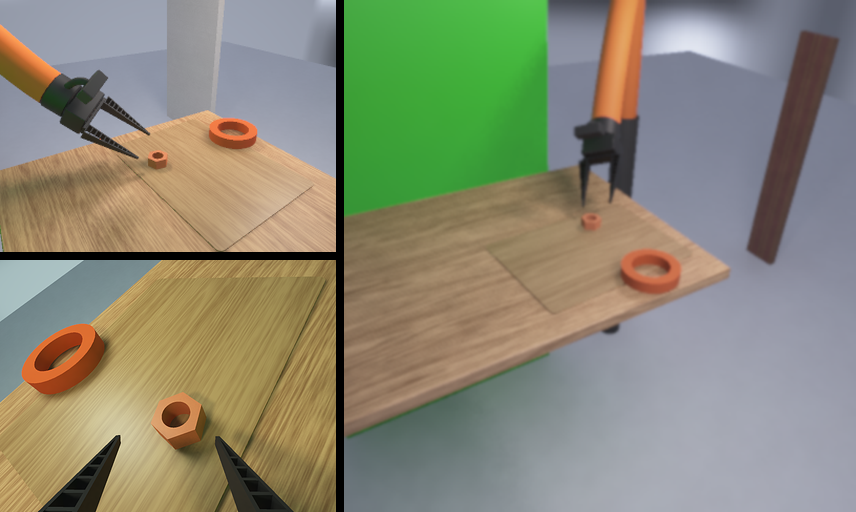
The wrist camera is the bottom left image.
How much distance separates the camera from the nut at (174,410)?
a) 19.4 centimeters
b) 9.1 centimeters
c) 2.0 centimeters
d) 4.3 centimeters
a)
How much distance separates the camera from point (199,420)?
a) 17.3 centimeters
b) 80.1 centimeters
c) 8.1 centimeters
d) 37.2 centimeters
a)
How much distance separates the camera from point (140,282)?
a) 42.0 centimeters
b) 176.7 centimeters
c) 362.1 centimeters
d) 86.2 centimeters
a)
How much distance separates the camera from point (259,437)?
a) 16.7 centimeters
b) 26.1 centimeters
a)
